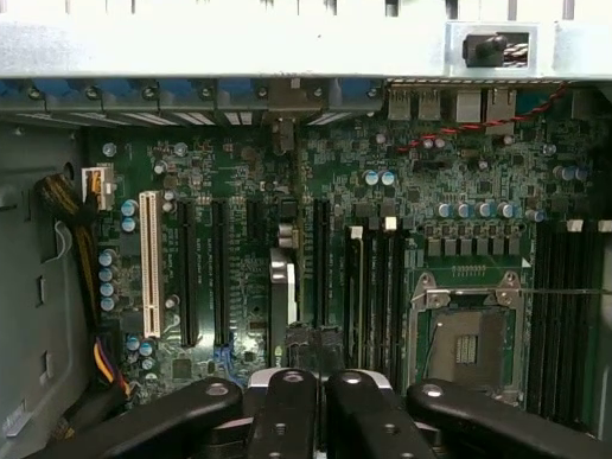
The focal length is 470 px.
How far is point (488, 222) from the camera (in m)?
0.29
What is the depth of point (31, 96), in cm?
16.5
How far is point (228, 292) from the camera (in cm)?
28.6
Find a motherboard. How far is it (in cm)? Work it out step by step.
Pixel: (384, 230)
Edges: (99, 243), (594, 247)
Apparent size = sqrt((594 - 99)**2 + (247 - 243)**2) = 495 px
True size ~ 31.1 cm
Distance from the camera = focal length * true size / apparent size = 470 * 31.1 / 495 = 29.5 cm
